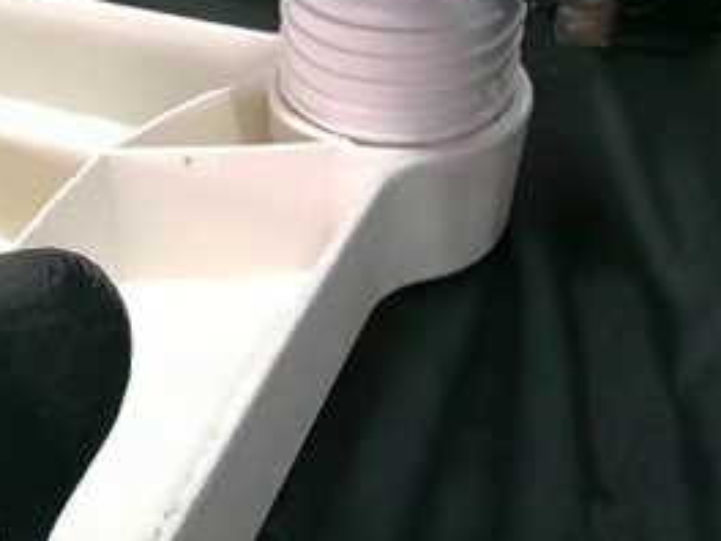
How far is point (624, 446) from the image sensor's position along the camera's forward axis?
0.193 m

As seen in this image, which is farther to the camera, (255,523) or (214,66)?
(214,66)

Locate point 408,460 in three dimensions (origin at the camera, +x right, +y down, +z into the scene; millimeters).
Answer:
(8, 32, 190)

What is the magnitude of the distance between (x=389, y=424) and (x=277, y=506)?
2.6cm

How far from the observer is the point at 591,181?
0.252 meters

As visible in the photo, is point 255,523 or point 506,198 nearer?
point 255,523

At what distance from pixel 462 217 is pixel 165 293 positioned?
0.058 metres

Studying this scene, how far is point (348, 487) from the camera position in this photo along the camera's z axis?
0.186 metres

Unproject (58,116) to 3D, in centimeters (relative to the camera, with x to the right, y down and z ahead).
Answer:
(-6.4, -3.3, 23.7)

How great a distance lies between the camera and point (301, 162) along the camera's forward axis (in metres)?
0.199

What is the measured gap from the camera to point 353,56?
0.635ft

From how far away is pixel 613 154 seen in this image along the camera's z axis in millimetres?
260

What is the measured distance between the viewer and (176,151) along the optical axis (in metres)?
0.196

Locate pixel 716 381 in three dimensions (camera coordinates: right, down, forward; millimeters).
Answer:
(66, 20, 206)

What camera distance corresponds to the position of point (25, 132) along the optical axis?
209 mm

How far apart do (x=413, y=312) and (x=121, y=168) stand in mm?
63

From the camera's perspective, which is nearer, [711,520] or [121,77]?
[711,520]

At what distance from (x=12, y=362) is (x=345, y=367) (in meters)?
0.131

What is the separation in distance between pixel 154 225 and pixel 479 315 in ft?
0.213

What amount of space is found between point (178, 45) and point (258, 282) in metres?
0.054

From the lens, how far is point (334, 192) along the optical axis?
20.2 centimetres
